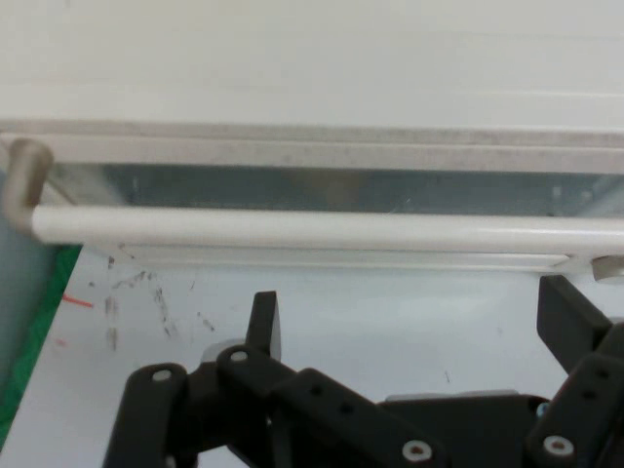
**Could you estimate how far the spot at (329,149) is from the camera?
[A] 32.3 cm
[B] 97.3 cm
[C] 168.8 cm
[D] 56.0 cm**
[A]

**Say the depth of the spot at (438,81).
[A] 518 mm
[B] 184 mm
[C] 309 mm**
[C]

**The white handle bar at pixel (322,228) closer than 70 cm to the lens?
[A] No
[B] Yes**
[B]

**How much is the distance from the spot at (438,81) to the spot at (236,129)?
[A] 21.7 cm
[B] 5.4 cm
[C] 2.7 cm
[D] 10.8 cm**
[D]

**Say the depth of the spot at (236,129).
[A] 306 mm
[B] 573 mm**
[A]

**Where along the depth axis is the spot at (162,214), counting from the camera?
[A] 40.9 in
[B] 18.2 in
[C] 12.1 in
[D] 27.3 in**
[C]

